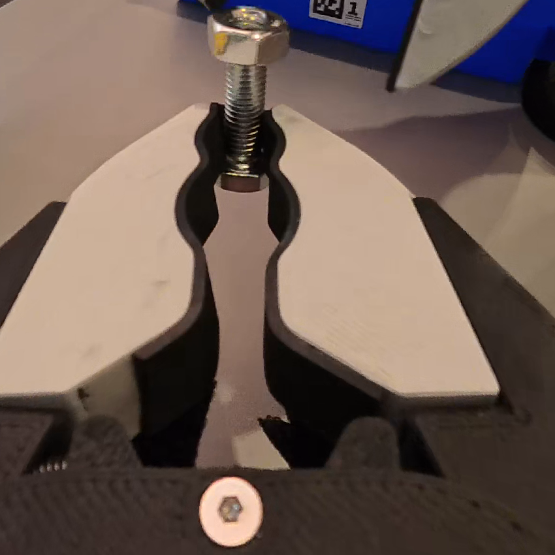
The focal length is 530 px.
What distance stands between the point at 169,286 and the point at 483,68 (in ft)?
1.117

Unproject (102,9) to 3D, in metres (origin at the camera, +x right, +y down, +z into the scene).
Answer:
(-0.137, -0.210, 0.368)

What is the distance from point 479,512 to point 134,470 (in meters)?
0.034

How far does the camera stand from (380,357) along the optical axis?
0.074 meters

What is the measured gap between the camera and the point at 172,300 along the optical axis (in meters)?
0.078

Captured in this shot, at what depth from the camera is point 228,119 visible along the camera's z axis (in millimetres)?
118

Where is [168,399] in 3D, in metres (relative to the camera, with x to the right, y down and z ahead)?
(-0.015, 0.015, 0.077)

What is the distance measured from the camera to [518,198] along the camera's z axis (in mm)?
296

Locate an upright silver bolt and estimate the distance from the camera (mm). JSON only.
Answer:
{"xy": [243, 115], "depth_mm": 117}

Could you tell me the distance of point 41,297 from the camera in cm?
7.8

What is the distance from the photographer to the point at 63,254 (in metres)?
0.083

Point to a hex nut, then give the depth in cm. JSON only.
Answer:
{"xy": [248, 36], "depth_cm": 10.0}

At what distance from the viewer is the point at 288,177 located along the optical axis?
3.88 inches

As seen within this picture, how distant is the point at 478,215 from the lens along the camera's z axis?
0.287m
